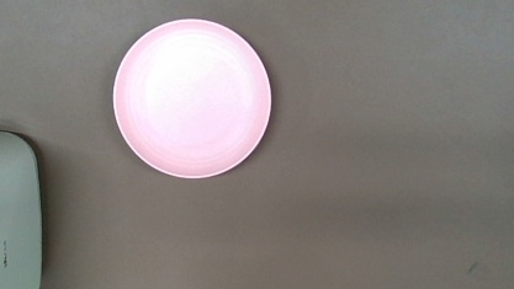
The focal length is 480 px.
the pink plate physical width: 7.9in
